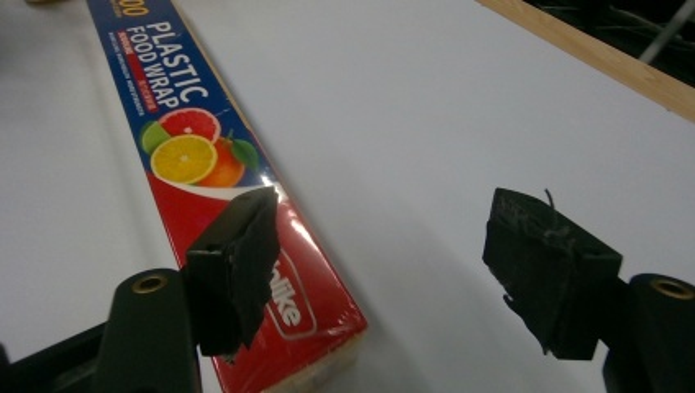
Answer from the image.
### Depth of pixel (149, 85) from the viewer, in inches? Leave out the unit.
7.5

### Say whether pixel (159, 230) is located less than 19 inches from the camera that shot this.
Yes.

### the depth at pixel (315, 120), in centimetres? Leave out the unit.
26.2

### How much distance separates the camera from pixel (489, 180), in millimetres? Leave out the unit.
240

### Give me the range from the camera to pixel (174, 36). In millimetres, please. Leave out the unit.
220

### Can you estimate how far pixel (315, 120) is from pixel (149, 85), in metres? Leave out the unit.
0.109

